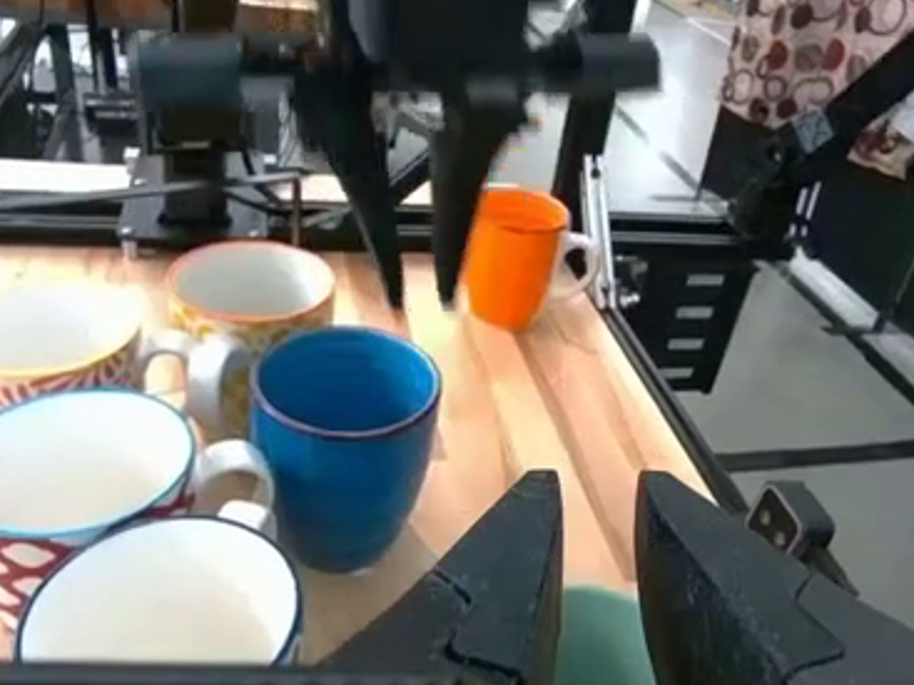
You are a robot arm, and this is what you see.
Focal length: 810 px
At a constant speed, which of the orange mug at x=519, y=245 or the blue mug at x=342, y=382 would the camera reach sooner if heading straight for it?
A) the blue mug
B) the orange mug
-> A
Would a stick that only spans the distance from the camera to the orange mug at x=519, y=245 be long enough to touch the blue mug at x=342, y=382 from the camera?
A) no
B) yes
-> B
